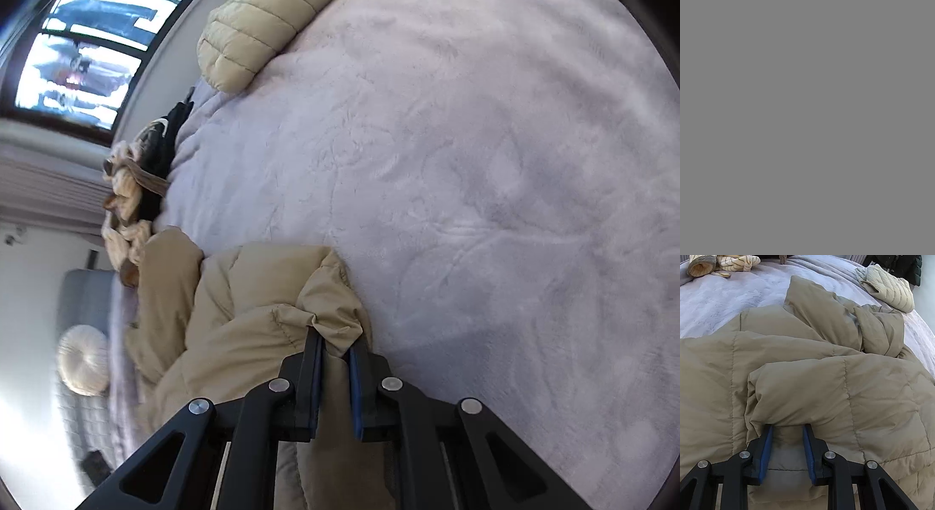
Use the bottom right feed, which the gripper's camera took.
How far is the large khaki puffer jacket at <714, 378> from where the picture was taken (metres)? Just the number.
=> 0.10
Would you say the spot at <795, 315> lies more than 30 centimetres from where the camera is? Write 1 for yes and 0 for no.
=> 0
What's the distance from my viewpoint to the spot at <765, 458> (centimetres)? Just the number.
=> 7
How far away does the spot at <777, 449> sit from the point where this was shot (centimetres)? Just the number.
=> 10
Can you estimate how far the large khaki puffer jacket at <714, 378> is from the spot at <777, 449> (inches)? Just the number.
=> 3
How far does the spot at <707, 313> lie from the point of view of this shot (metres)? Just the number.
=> 0.19
